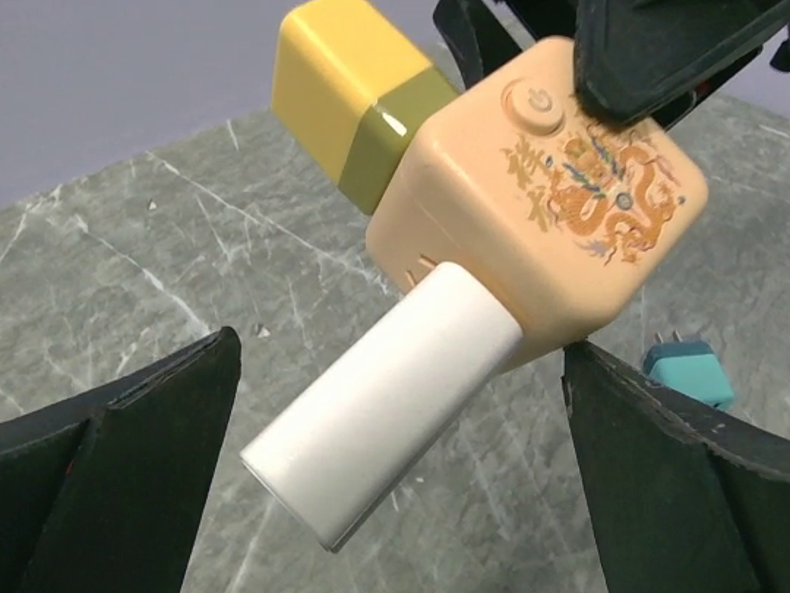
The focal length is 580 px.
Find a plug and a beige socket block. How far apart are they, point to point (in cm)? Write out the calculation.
Plug: pixel (685, 365), depth ≈ 36.6 cm
Beige socket block: pixel (559, 207), depth ≈ 11.7 cm
Difference in the image plane ≈ 15.7 cm
Depth difference = 36.6 - 11.7 = 24.9 cm
Distance = √(difference in the image plane² + depth difference²) = √(15.7² + 24.9²) = 29.4 cm
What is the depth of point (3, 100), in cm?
48.4
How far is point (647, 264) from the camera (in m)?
0.119
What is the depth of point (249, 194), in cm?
53.2
